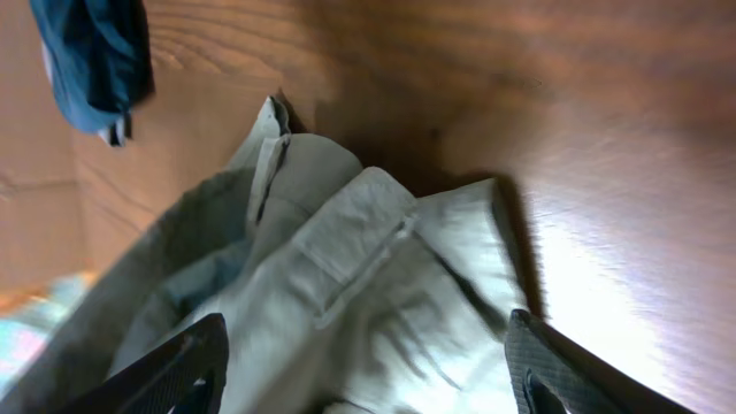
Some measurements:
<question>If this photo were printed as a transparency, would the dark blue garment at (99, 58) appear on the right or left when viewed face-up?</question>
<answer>left</answer>
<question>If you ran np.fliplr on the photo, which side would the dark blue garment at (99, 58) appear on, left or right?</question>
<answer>right</answer>
